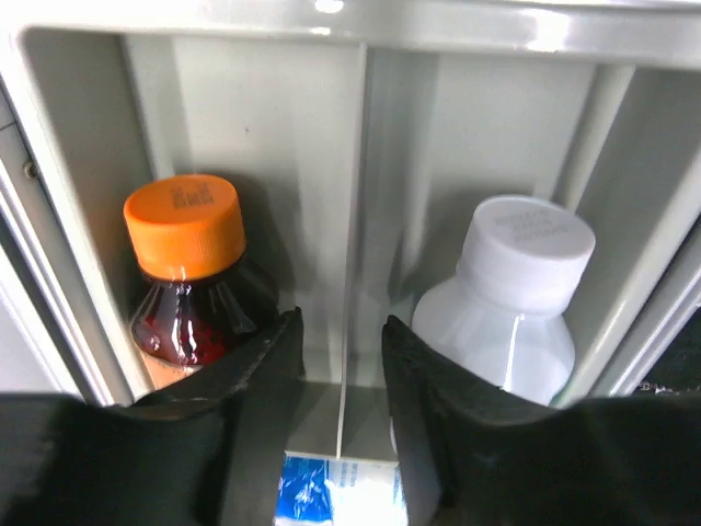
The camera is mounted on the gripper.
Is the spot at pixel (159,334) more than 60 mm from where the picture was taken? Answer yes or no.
Yes.

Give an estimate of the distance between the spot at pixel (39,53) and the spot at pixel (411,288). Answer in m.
0.113 m.

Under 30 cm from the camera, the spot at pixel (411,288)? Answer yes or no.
Yes.

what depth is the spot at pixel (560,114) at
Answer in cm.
10.7 cm.

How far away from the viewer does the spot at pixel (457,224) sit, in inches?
4.9 in.

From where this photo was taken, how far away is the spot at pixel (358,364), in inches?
6.7 in.

